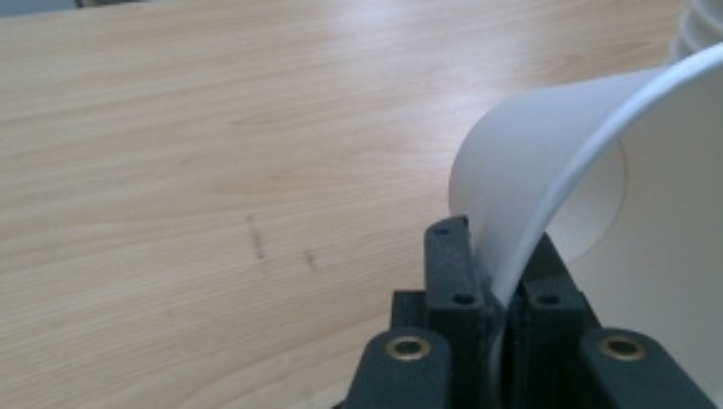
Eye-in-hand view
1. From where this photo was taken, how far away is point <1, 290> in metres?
0.243 metres from the camera.
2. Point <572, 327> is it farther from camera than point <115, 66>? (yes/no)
No.
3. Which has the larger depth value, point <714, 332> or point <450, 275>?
It's point <714, 332>.
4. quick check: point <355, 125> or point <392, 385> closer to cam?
Point <392, 385> is closer.
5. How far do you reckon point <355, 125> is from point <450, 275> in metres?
Somewhere around 0.249 metres.
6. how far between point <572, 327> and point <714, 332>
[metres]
I get 0.112 metres.
